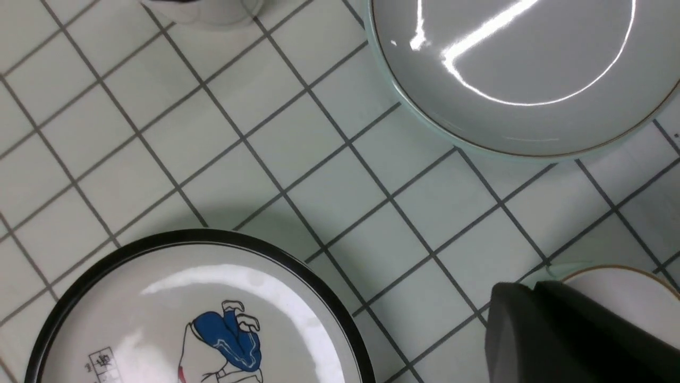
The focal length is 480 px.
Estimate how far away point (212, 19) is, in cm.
24.6
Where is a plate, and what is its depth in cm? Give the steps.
Location: (199, 307)
Opposite edges: (56, 306), (342, 306)
Size in pixels = 342 - 56 = 286 px
Actual size: about 15.2 cm
Depth = focal length * actual size / size in pixels = 480 * 15.2 / 286 = 25.5 cm
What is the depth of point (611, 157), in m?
0.268
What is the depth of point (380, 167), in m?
0.274
